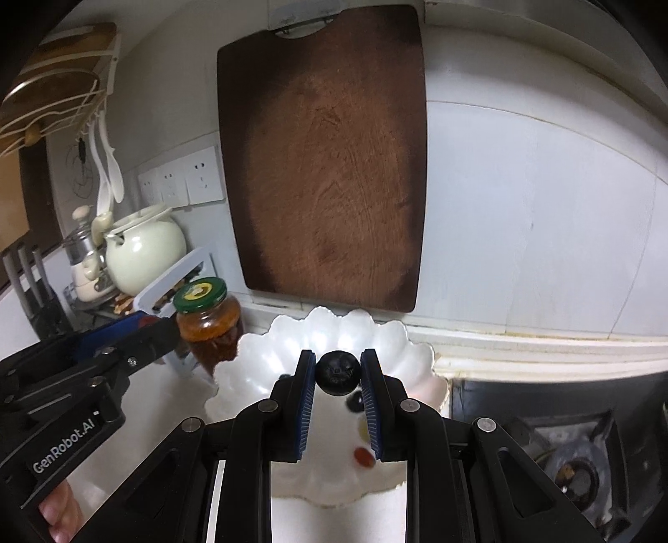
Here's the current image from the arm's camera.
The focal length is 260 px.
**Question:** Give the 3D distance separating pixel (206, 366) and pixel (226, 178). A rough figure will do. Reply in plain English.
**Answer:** Pixel (206, 366) and pixel (226, 178) sit about 11 in from each other.

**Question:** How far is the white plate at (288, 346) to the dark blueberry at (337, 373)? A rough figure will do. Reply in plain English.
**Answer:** Going straight from the white plate at (288, 346) to the dark blueberry at (337, 373) covers 11 in.

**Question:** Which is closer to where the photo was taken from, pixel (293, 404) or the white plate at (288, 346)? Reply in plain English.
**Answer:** Of pixel (293, 404) and the white plate at (288, 346), nearest the camera position is pixel (293, 404).

